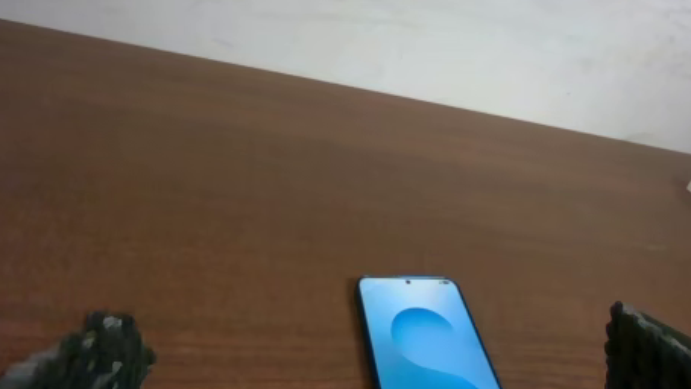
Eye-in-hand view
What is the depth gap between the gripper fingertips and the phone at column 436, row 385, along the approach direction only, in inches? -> 5.0
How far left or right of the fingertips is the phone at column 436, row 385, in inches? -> 1.3 to the right
